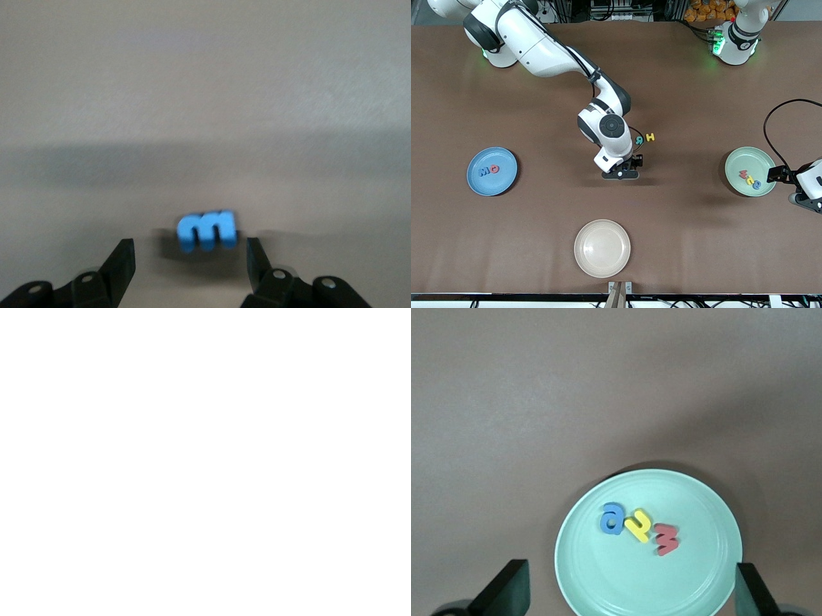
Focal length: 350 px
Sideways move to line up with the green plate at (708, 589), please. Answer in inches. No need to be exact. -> My estimate is 3 in right.
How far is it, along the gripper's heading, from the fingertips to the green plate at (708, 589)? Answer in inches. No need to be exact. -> Roughly 9 in.
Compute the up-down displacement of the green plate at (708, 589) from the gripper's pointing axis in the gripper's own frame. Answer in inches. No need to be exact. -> The green plate at (708, 589) is 5 in down.
